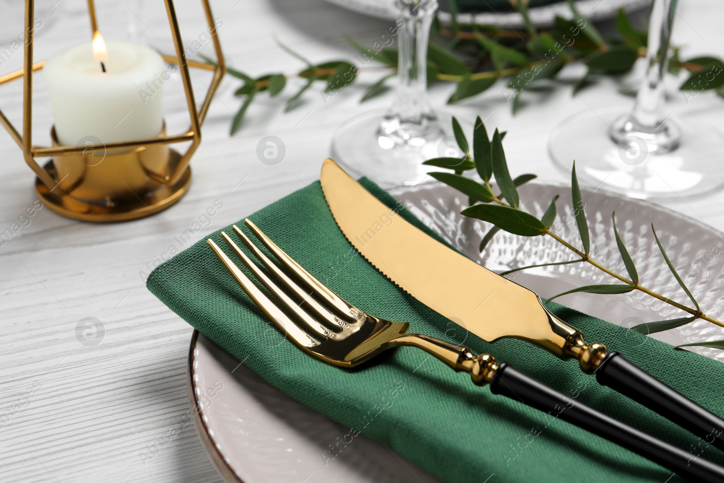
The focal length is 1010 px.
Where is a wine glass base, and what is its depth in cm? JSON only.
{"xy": [391, 150], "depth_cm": 53.0}
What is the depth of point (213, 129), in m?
0.55
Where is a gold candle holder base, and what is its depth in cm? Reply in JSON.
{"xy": [114, 182], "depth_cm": 47.0}
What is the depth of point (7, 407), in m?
0.39
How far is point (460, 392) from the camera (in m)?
0.36
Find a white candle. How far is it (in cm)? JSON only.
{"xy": [105, 93], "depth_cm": 45.0}
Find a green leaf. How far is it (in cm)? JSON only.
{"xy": [579, 211], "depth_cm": 38.7}
